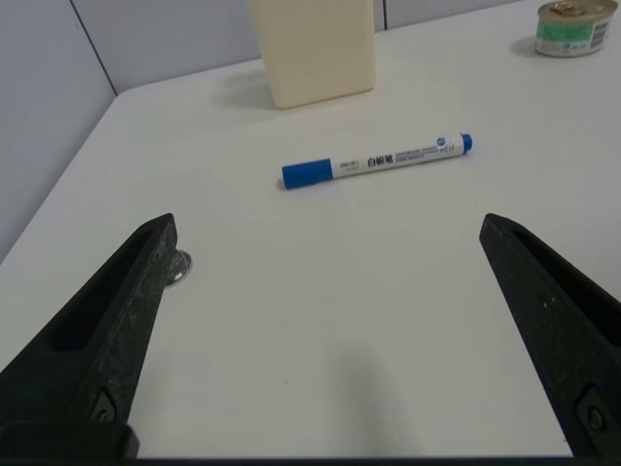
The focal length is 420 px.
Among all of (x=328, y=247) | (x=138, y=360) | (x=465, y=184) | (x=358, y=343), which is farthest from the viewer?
(x=465, y=184)

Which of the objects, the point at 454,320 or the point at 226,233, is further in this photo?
the point at 226,233

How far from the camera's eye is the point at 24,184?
387mm

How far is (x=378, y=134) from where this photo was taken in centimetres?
37.1

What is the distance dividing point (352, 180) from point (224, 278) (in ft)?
0.41

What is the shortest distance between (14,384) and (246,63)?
0.59m

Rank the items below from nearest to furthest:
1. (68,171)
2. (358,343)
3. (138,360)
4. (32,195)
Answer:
(138,360), (358,343), (32,195), (68,171)

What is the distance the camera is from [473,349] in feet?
0.66

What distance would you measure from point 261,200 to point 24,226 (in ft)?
0.78

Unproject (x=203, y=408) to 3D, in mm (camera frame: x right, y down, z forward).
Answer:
(-52, 85, 200)

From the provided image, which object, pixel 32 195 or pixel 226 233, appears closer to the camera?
pixel 226 233

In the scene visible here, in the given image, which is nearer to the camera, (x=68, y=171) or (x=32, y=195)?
(x=32, y=195)

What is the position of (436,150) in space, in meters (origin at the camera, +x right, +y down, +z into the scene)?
(0.094, -0.062, 0.317)

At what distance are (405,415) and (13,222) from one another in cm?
37.1

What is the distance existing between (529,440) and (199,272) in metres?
0.20

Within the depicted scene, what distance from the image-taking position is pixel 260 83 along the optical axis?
0.52 m

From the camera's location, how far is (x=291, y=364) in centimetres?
21.1

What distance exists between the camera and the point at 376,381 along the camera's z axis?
0.644 feet

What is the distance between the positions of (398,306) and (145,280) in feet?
0.52

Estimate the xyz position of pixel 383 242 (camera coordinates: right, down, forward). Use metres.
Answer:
(0.046, 0.006, 0.266)

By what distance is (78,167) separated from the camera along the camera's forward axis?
17.16 inches

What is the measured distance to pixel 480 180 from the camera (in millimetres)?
297

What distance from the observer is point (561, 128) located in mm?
328
